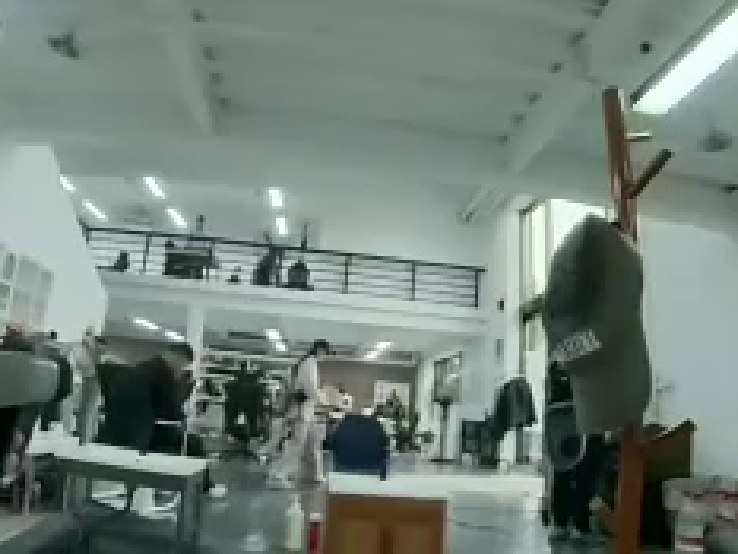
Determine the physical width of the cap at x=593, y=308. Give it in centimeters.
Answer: 12.3 centimeters
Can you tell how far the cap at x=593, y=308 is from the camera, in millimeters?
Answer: 589 millimeters
